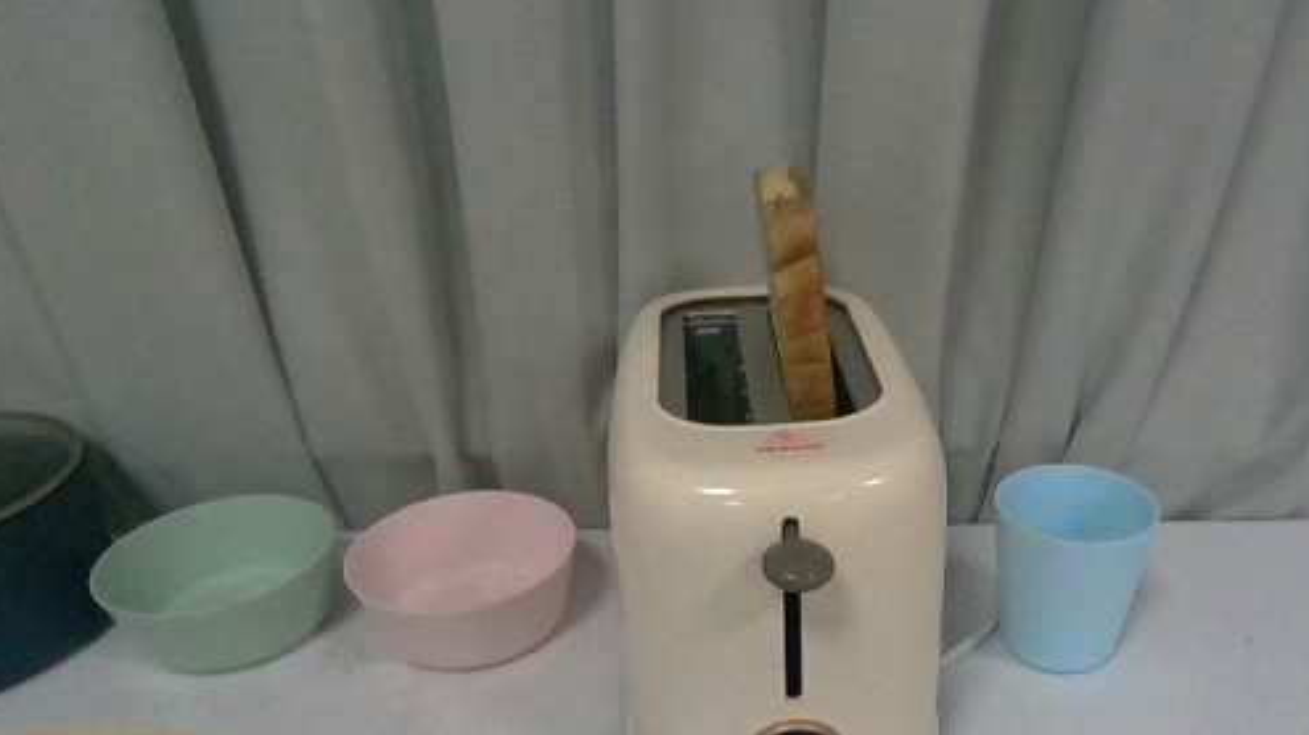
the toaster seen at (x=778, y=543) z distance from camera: 36 centimetres
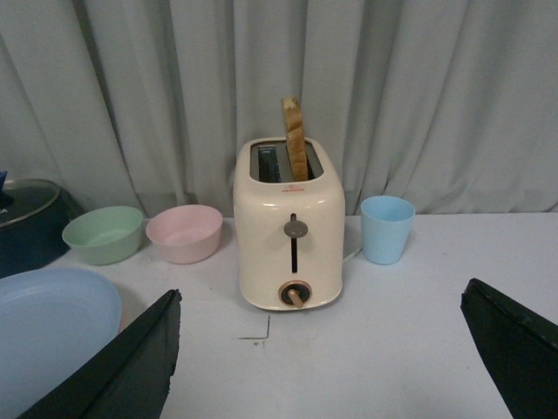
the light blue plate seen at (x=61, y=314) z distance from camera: 43 centimetres
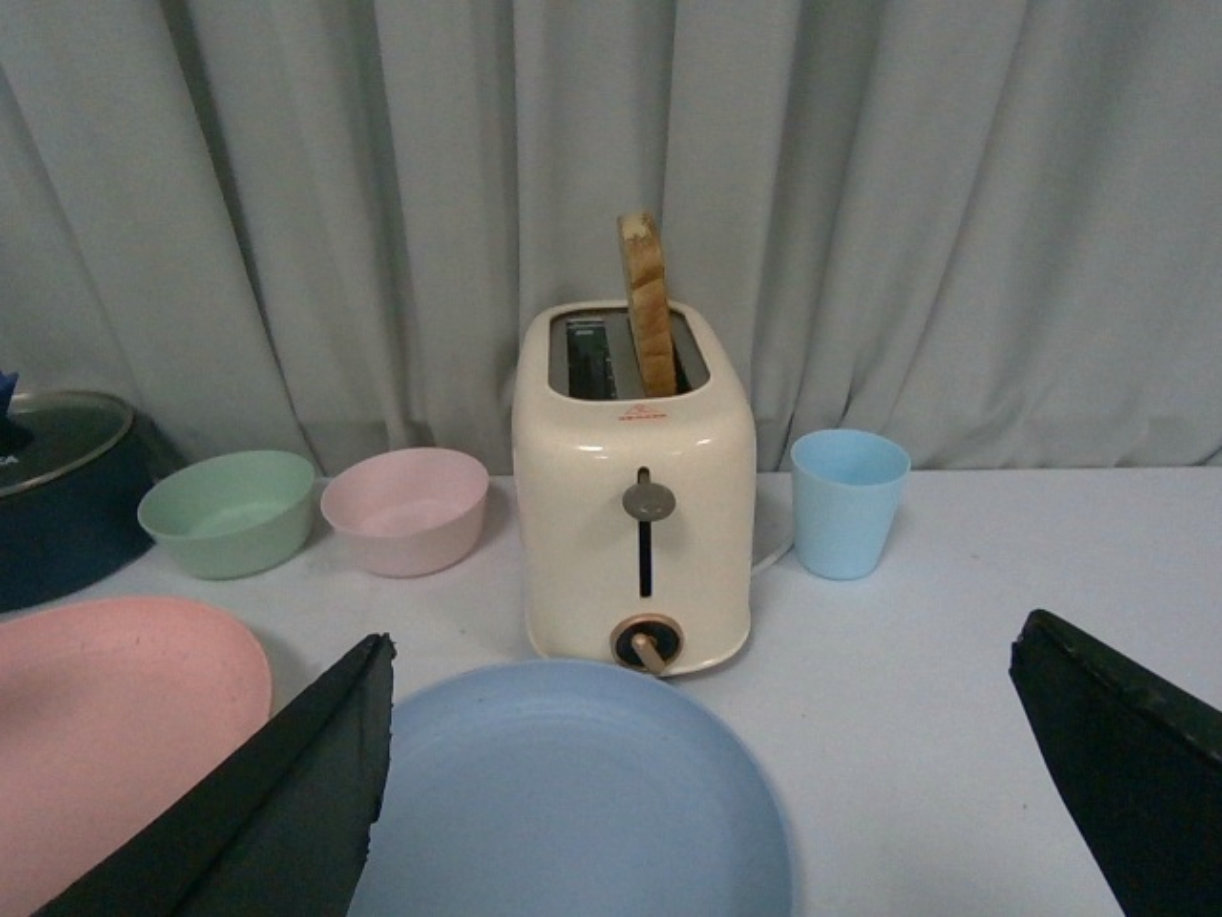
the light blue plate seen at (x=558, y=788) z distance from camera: 37 centimetres
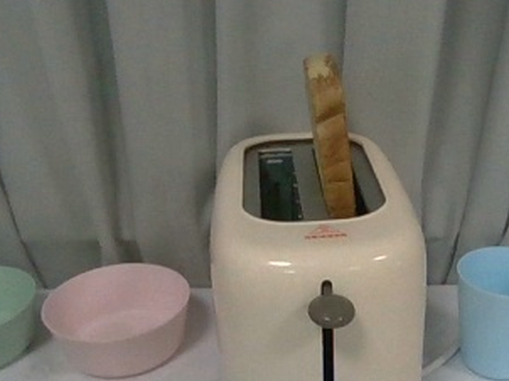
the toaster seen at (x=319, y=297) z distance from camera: 36 centimetres
